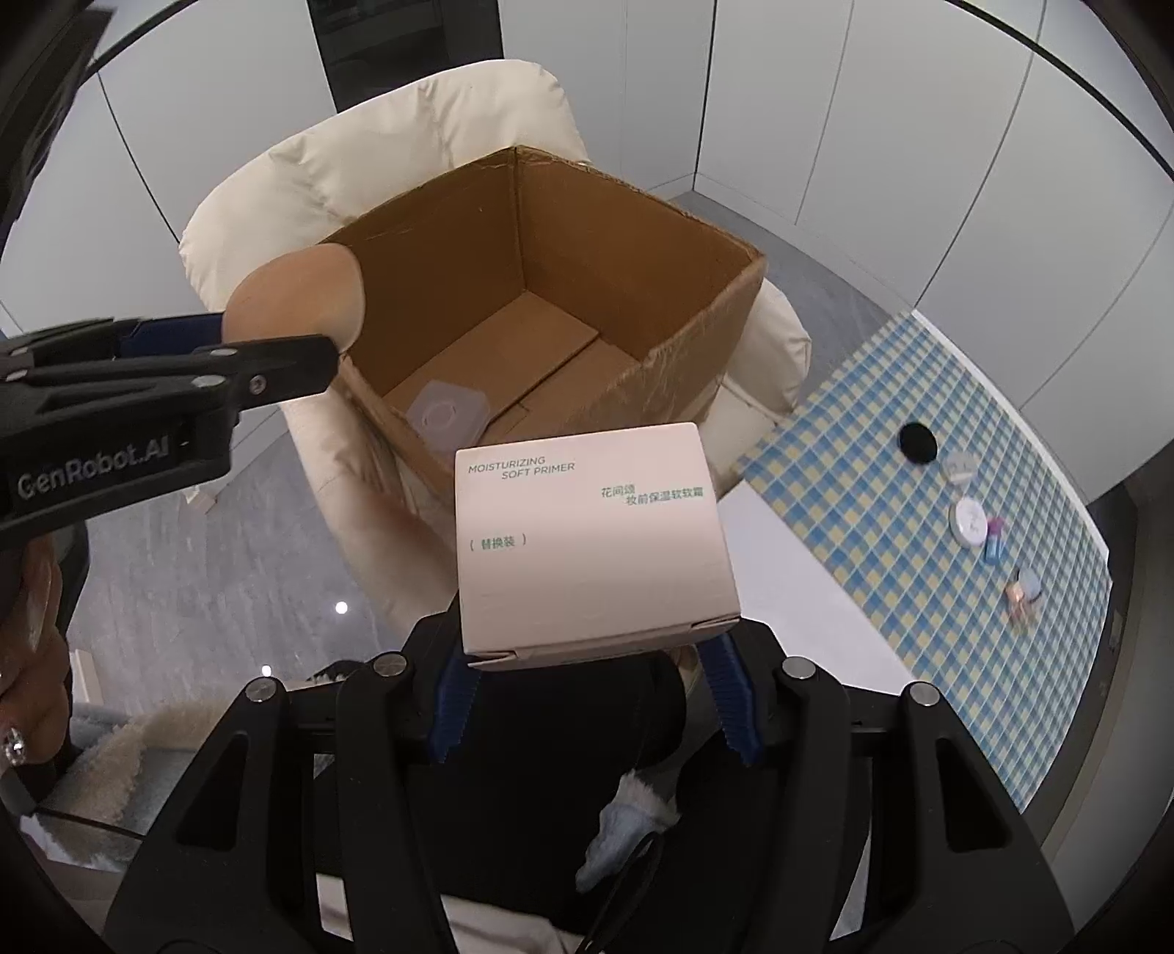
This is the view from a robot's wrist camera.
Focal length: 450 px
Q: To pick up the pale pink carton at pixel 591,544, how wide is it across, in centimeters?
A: I'd say 5.1 cm.
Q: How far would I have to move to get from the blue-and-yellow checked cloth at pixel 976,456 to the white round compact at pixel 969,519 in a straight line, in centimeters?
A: ~11.4 cm
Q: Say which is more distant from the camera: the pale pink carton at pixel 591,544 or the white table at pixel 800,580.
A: I think the white table.
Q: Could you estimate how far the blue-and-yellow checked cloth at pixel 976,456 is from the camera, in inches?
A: 16.2 in or so.
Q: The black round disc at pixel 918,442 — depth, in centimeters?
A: The depth is 41.1 cm.
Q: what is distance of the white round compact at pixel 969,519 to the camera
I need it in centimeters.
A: The depth is 36.0 cm.
